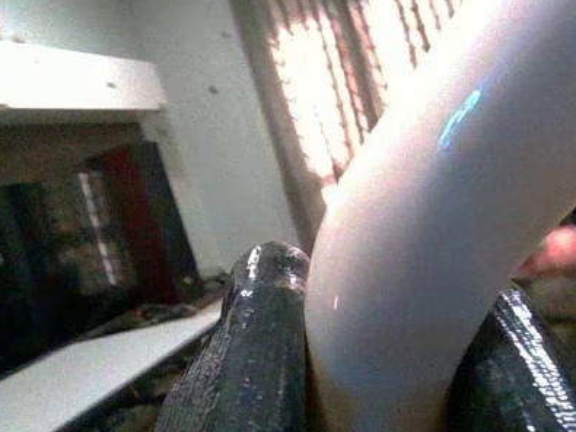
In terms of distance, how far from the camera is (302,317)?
0.073 metres

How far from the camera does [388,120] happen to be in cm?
6.6

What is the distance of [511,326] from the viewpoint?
0.066m

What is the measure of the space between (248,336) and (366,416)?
0.017 m

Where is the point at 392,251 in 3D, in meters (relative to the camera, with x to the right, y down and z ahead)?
(0.011, 0.004, 0.059)

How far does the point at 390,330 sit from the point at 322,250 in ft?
0.039

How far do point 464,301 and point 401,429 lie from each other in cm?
1.8

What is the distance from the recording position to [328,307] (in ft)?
0.214

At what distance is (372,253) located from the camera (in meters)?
0.060

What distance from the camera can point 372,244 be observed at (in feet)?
0.198

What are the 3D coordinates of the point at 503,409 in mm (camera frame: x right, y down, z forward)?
(22, 20, 58)

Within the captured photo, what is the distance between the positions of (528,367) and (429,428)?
1.5 centimetres

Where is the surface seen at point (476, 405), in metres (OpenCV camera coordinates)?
(0.020, 0.020, 0.062)

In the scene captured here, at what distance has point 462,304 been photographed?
6.0 cm

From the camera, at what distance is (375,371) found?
6.4cm

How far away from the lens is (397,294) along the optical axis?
2.36 inches
